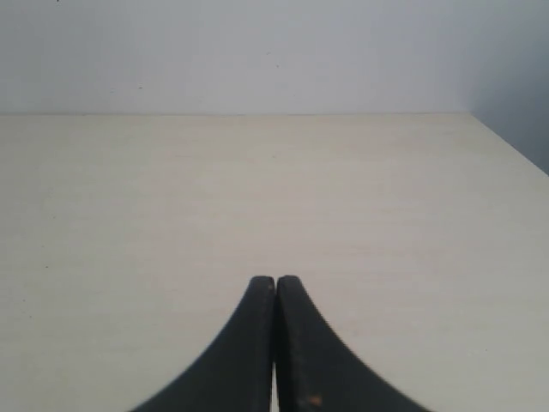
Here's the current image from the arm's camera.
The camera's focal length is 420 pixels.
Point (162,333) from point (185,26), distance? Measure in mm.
It comes to 424 millimeters.
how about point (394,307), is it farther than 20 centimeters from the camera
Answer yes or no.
yes
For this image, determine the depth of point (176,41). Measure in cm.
Somewhere near 59.5 centimeters.
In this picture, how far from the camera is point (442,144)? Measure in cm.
Close to 61.2 centimeters.
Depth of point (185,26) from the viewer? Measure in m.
0.582 meters or so.
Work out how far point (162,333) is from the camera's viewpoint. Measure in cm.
Depth: 32.1 centimeters.
